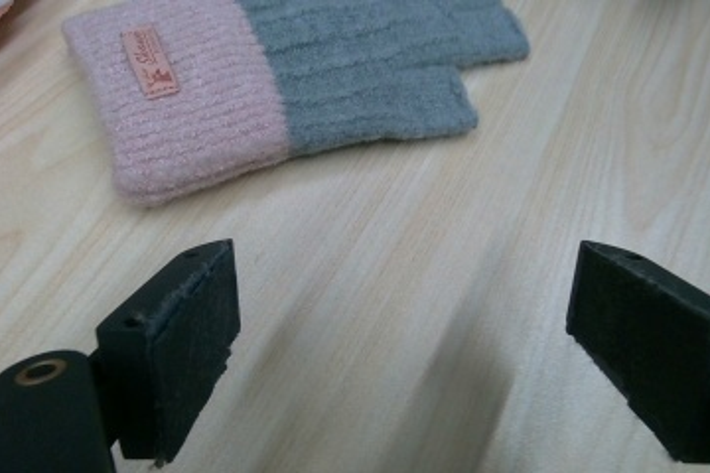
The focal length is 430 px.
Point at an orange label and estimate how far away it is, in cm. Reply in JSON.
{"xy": [150, 62], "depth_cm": 13.5}
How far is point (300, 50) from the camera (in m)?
0.154
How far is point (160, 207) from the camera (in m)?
0.133
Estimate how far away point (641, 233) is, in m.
0.140
